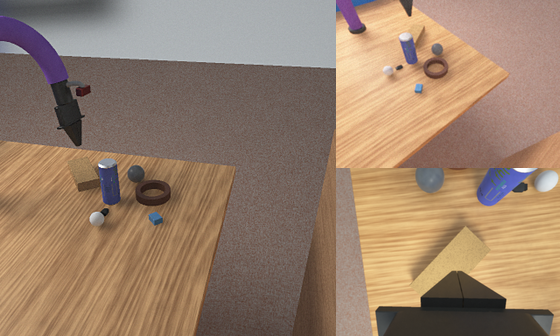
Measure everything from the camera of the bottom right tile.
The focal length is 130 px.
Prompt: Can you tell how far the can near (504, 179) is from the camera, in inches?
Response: 7.1 in

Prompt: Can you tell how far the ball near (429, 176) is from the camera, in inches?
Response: 8.9 in

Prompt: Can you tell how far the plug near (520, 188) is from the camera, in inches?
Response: 10.8 in

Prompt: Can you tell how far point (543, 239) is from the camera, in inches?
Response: 11.5 in

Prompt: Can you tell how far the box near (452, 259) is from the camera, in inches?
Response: 10.0 in

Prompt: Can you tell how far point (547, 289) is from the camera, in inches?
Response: 11.7 in

